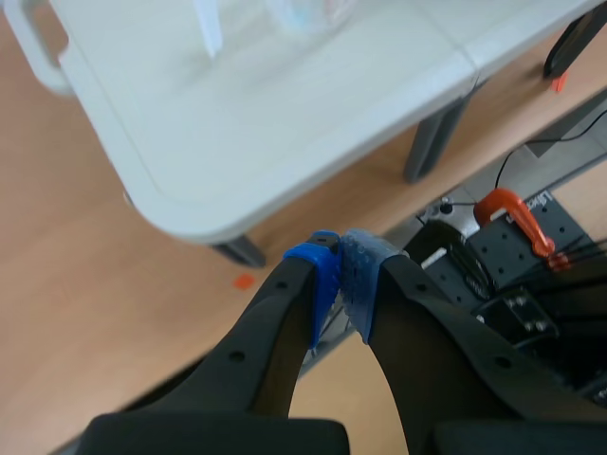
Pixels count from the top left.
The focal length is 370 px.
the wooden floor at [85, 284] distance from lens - 0.501 metres
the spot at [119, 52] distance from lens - 0.312 metres
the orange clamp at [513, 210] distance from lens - 0.440 metres
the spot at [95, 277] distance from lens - 0.503 metres
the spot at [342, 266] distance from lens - 0.132 metres
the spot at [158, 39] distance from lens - 0.313 metres
